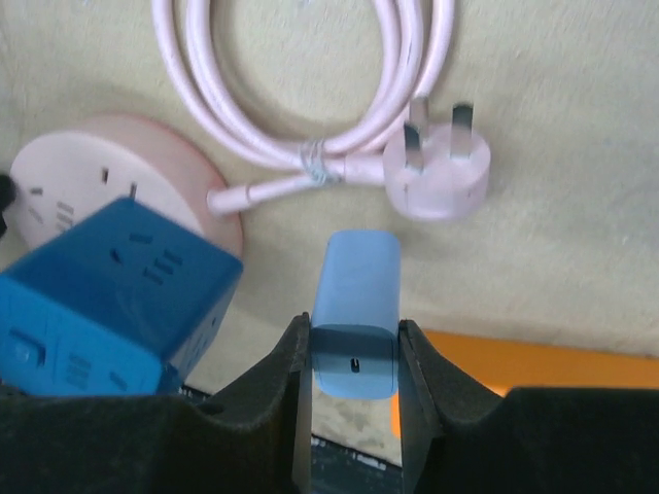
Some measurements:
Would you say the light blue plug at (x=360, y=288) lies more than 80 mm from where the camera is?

Yes.

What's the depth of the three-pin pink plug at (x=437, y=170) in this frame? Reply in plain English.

Around 148 mm.

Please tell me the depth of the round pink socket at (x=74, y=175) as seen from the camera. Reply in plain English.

It's roughly 193 mm from the lens.

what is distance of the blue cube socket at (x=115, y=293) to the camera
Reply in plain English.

Close to 153 mm.

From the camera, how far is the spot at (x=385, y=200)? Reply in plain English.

Looks like 189 mm.

